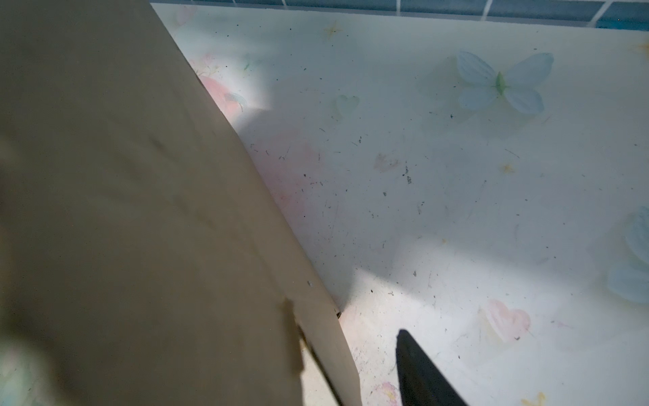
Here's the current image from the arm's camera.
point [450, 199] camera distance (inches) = 10.2
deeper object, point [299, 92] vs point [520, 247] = point [299, 92]
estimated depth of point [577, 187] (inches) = 9.3
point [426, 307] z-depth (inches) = 9.4
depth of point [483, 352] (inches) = 8.6
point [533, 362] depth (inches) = 8.2
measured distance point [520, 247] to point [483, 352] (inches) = 4.1
